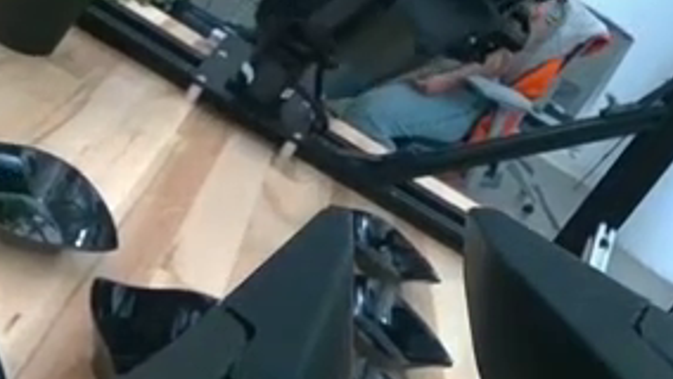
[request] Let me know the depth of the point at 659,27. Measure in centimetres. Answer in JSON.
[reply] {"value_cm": 363.6}
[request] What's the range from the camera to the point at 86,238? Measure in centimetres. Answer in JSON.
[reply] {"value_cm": 43.7}
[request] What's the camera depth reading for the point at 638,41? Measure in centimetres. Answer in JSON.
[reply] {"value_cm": 366.6}
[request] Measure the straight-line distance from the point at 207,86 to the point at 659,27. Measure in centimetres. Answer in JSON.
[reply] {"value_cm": 342.1}
